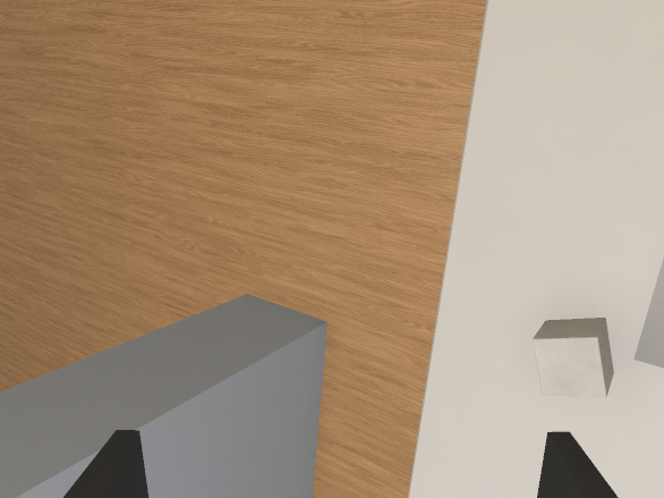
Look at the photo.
the block left/right of gripper - right
point (556,332) left/right of gripper - right
the block depth - 13.4 inches
